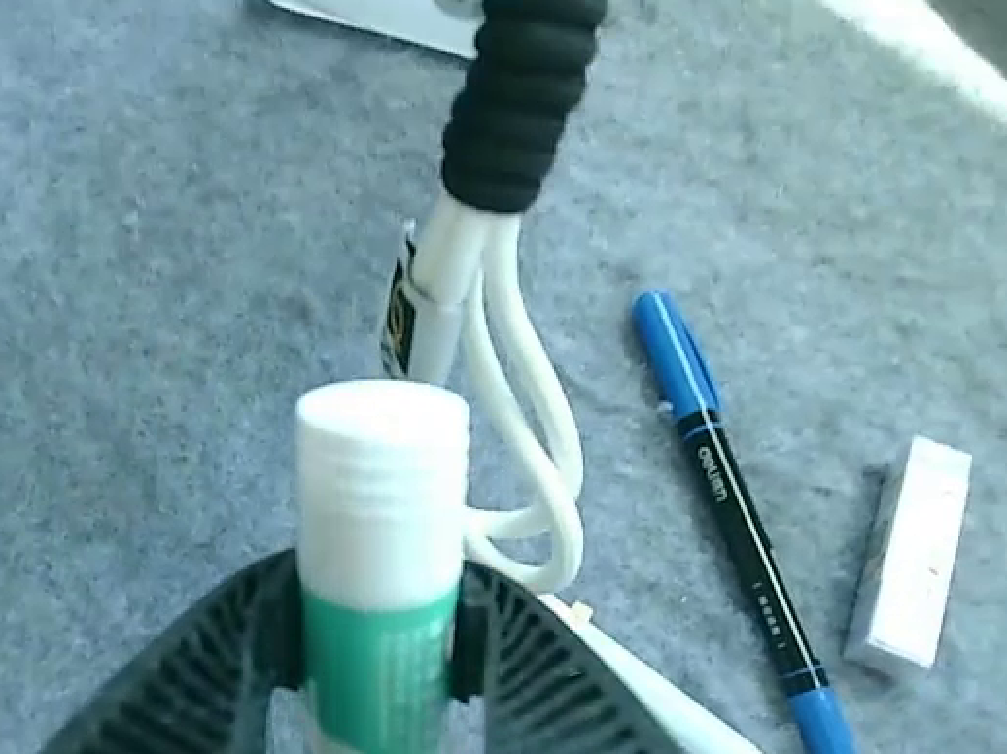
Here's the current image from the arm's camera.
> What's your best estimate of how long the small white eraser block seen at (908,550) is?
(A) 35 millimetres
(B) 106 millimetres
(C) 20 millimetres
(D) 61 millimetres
(D) 61 millimetres
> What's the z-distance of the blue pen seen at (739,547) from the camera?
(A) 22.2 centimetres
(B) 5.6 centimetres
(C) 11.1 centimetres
(A) 22.2 centimetres
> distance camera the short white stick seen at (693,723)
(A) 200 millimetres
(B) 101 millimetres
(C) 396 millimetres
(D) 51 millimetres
(A) 200 millimetres
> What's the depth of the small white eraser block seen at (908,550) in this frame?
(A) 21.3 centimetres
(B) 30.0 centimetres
(A) 21.3 centimetres
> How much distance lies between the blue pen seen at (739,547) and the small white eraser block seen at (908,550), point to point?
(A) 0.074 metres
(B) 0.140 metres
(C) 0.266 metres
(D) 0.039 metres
(D) 0.039 metres
